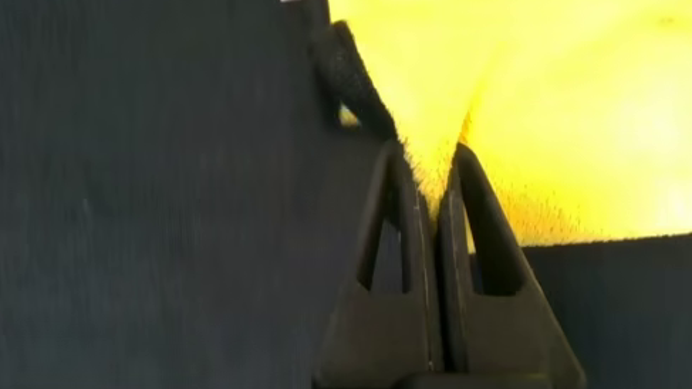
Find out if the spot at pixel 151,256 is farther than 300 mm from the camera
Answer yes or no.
no
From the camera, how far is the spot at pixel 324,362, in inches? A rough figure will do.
Estimated at 3 in.
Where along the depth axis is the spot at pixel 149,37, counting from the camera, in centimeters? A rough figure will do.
Roughly 19 cm from the viewpoint.
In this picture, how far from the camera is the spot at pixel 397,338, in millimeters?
Maybe 80 mm.
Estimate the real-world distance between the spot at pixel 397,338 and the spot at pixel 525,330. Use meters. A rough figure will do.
About 0.02 m.
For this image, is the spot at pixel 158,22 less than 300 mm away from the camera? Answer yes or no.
yes
